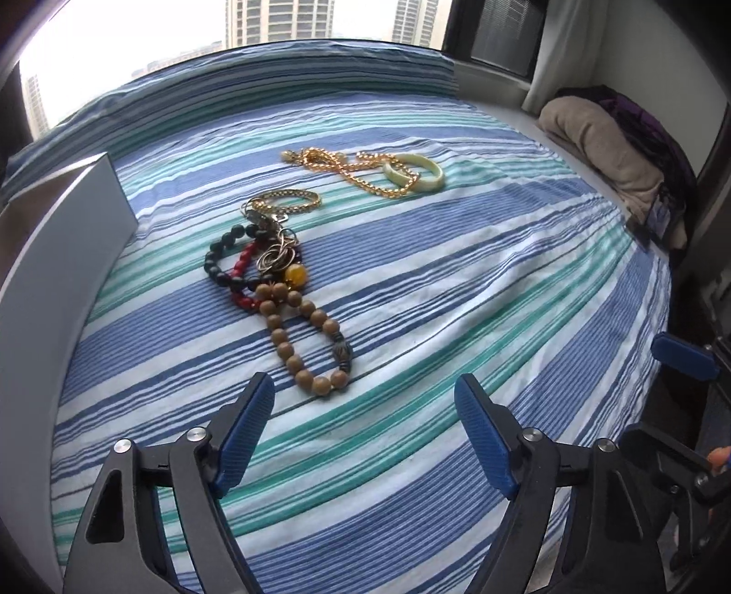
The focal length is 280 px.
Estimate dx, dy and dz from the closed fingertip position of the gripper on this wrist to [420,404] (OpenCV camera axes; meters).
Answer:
(0.037, 0.031, 0.042)

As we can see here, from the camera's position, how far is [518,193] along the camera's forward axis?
0.336m

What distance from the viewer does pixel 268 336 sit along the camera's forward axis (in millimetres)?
189

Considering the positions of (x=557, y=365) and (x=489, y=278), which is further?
(x=489, y=278)

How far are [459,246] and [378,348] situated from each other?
0.444 feet

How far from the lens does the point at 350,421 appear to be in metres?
0.162

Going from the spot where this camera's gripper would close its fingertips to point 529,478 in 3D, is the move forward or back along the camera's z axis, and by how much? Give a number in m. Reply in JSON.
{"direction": "back", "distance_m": 0.077}

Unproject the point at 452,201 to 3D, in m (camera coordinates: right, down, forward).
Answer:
(0.104, -0.117, 0.300)

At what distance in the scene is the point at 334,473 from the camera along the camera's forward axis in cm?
14.4

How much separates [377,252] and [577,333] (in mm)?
213

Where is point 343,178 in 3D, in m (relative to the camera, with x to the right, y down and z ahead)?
(-0.023, -0.143, 0.304)

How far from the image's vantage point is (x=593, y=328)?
222mm

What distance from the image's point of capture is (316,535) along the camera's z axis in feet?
0.393

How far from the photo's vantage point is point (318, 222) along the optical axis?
258 millimetres

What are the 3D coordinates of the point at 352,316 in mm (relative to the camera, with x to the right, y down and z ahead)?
(-8, 10, 204)

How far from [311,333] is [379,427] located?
3.09 inches

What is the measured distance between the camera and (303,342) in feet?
0.622

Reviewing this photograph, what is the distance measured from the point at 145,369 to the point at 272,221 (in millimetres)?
161

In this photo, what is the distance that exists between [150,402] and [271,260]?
14.5 centimetres

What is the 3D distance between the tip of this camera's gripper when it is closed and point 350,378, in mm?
51

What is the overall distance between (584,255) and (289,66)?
2.072 ft

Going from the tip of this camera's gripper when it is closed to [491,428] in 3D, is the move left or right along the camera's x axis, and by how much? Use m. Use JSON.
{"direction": "right", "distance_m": 0.041}

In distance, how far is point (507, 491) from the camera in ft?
0.191

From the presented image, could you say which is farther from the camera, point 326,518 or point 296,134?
point 296,134

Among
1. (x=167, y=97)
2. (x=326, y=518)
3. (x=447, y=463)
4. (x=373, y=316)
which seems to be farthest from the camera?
(x=167, y=97)

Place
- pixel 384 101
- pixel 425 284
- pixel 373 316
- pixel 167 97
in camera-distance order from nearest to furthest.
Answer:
pixel 373 316, pixel 425 284, pixel 167 97, pixel 384 101

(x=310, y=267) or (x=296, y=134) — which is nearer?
(x=310, y=267)
